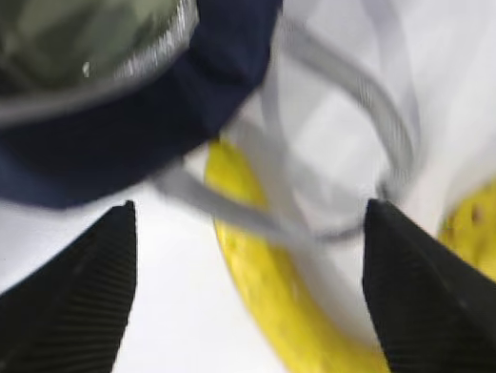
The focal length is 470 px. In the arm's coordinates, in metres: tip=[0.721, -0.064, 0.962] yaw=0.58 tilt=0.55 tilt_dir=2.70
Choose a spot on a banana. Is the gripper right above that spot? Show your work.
Banana: pixel (316, 351)
Where the gripper would land: (325, 188)
Gap right in the image ≈ -0.005 m
Gap up in the image ≈ -0.090 m
Image right, in the arm's axes = (cos(yaw), sin(yaw)) = (cos(0.58), sin(0.58)) = (0.836, 0.548)
Image up, in the arm's axes = (-sin(yaw), cos(yaw)) = (-0.548, 0.836)
Move = gap right × image right + gap up × image up = -0.005 × (0.836, 0.548) + (-0.090) × (-0.548, 0.836) = (0.045, -0.078) m
New position = tip + move = (0.721, -0.064) + (0.045, -0.078) = (0.766, -0.142) m
Length of the move = √(0.045² + (-0.078)²) = 0.090 m
Lined up (within 0.02 m)? 0.090 ≥ 0.02, so no
